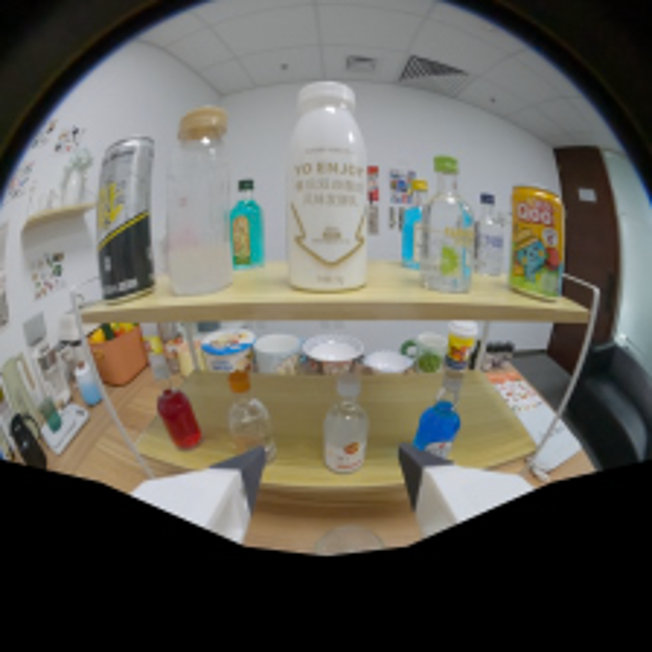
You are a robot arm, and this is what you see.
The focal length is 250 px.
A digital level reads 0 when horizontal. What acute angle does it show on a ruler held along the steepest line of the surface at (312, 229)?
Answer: 89 degrees.
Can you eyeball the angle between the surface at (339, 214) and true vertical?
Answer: 1 degree.
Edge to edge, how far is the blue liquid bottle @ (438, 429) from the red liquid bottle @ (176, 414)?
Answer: 21.4 centimeters.
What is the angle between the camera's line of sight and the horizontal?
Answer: 22 degrees.
